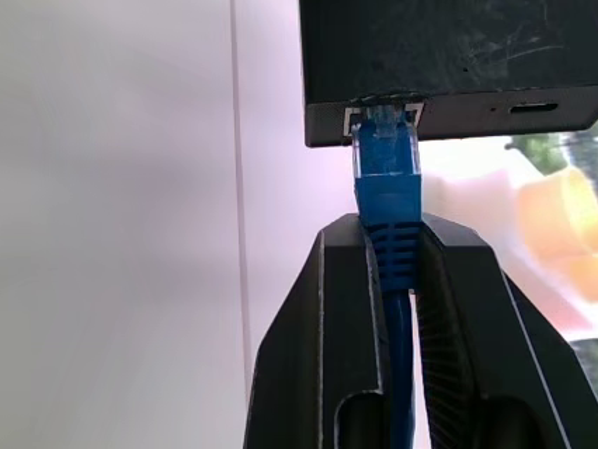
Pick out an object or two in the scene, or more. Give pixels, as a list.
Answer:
- blue Ethernet cable [388,169]

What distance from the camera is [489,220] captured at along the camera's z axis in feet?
1.111

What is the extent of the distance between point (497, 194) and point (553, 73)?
10.07 inches

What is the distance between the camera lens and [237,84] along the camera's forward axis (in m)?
0.250

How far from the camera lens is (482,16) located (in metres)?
0.095

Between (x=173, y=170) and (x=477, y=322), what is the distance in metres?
0.158

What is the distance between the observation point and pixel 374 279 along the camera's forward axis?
7.5 centimetres

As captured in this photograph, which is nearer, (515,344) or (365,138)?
(515,344)

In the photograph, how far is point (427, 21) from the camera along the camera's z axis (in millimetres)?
95

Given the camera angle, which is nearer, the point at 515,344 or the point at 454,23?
the point at 515,344

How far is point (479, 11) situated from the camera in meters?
0.095

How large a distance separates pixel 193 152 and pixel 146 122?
1.01 inches

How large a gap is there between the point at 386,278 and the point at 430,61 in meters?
0.038

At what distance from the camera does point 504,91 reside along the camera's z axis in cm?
9.3

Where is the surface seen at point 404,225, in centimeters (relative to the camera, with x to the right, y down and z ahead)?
(1.8, 0.0, 9.4)

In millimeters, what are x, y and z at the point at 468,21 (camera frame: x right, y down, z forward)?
(29, -35, 95)

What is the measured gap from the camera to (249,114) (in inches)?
9.99

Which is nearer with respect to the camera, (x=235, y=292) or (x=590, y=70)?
(x=590, y=70)
